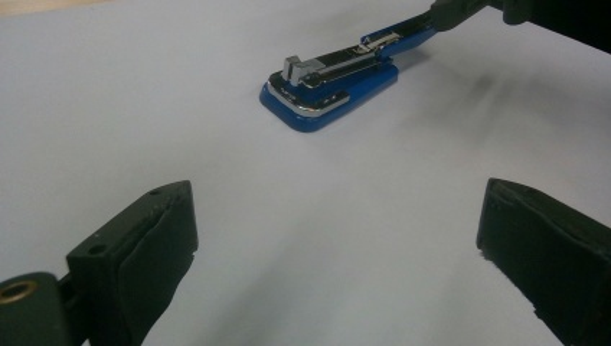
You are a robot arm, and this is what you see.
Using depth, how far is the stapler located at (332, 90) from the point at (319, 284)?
5.8 inches.
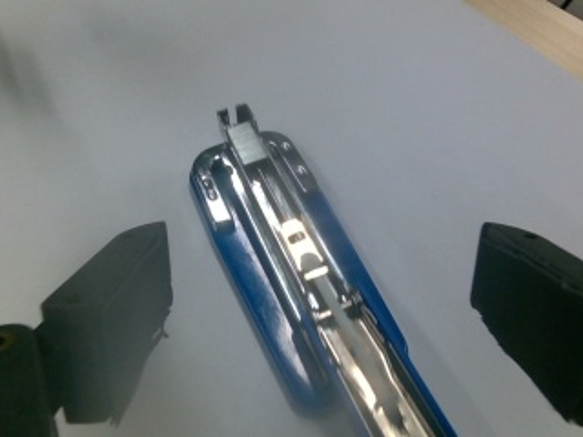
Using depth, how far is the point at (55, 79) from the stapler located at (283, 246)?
8.4 inches.
